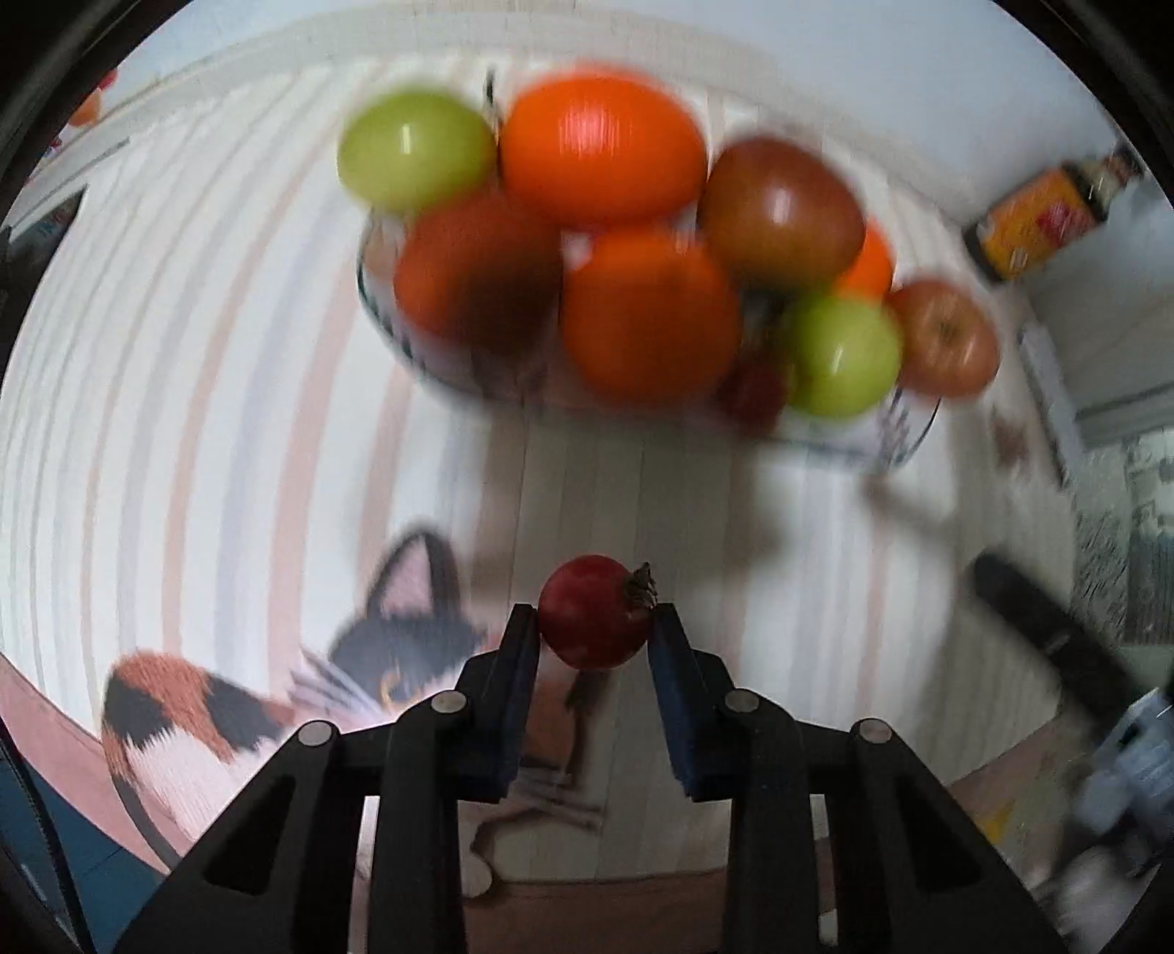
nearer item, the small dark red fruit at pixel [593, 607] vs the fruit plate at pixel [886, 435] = small dark red fruit
